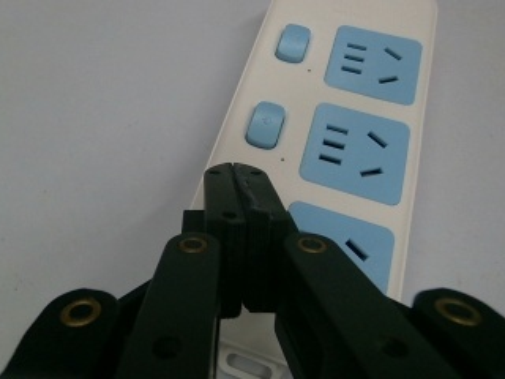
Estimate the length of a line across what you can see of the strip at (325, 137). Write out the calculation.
Real size ≈ 7.0 cm
Endpoints: (223, 123), (418, 150)
Size in pixels = √((418 - 223)² + (150 - 123)²) = 197 px
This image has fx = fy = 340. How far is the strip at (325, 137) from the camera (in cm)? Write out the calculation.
Depth = focal length × real size / size in pixels = 340 × 7.0 / 197 = 12.1 cm
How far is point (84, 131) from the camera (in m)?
0.162
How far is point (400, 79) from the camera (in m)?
0.131
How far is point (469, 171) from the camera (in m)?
0.147
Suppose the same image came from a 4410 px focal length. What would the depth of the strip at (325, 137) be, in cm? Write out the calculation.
Depth = focal length × real size / size in pixels = 4410 × 7.0 / 197 = 156.7 cm
